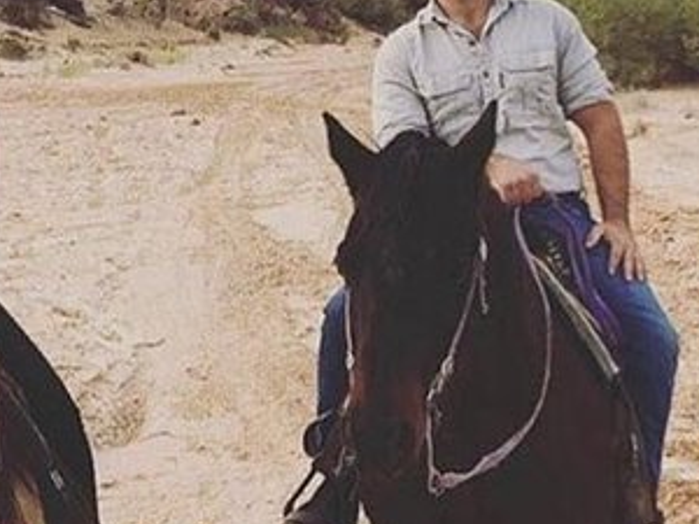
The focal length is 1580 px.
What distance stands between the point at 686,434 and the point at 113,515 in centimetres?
334

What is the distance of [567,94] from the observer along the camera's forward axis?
508cm

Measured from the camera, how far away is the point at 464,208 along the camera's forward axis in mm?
3649

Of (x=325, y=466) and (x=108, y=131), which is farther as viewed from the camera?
(x=108, y=131)

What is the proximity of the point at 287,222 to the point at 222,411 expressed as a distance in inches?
222

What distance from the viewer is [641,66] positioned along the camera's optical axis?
27.2 m

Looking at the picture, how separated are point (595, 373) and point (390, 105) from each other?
1.04 m

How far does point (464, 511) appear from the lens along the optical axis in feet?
13.7

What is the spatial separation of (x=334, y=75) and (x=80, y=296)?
21.0 meters

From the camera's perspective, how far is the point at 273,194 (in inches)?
646

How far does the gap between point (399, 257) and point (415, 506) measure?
36.1 inches

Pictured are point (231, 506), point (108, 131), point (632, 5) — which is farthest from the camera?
point (632, 5)

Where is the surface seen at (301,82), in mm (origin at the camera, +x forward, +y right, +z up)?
(30584, -928, 3467)

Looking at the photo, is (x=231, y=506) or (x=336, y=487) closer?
(x=336, y=487)

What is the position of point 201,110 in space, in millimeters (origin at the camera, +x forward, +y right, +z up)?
(24725, -2323, 2382)

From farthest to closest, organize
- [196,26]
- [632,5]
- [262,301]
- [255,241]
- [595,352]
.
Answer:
1. [196,26]
2. [632,5]
3. [255,241]
4. [262,301]
5. [595,352]

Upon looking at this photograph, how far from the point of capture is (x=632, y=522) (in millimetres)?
4676

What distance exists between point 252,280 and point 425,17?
7735 mm

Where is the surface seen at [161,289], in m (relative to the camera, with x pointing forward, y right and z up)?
(12.38, -1.48, -0.22)

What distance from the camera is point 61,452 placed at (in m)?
4.70

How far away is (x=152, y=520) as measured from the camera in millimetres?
7709

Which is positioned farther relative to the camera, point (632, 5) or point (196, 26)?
point (196, 26)

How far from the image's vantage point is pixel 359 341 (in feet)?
11.8
